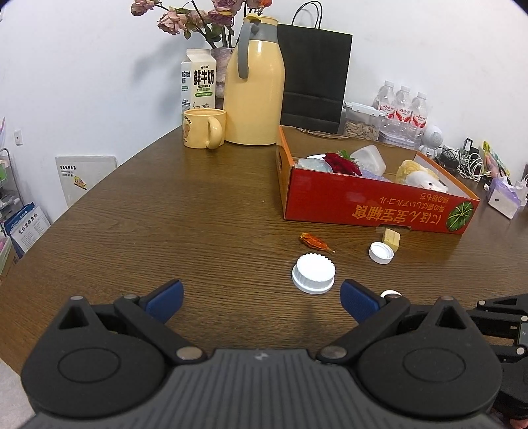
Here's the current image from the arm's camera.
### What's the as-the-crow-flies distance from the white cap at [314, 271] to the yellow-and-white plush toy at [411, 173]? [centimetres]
27.7

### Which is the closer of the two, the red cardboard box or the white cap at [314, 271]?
white cap

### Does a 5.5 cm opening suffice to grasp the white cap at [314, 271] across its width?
Yes.

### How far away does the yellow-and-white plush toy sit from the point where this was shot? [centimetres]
35.6

